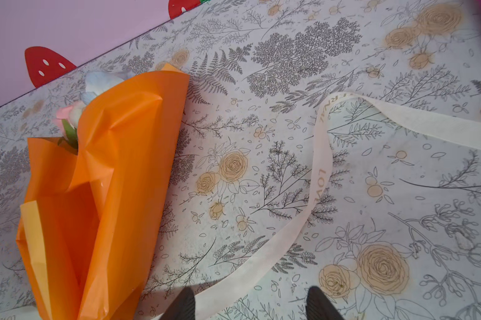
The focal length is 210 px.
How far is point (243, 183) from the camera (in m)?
0.25
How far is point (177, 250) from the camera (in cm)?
25.4
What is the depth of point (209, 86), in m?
0.33
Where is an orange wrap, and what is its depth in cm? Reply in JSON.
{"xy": [111, 215], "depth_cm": 19.2}
